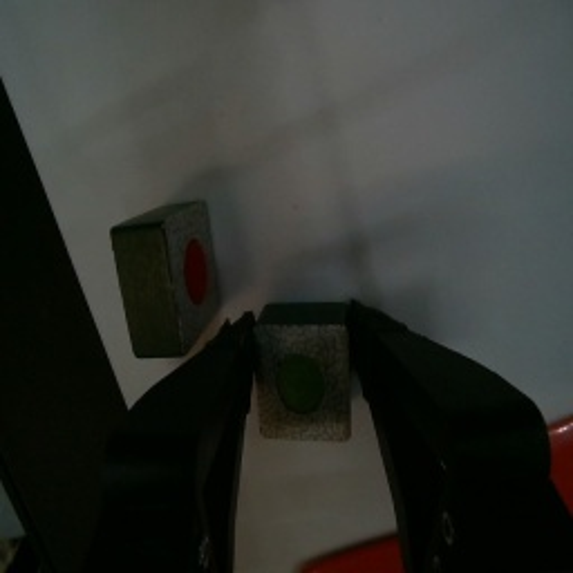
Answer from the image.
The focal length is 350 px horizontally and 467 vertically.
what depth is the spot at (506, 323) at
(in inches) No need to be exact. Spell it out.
six inches
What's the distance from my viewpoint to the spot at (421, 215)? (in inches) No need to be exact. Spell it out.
five inches
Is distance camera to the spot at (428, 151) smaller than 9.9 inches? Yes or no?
yes
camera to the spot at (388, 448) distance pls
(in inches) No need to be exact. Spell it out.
four inches
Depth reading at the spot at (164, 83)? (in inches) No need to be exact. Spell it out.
six inches
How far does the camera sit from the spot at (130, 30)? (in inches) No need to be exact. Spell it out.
five inches
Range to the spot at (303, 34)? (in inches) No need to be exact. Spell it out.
five inches
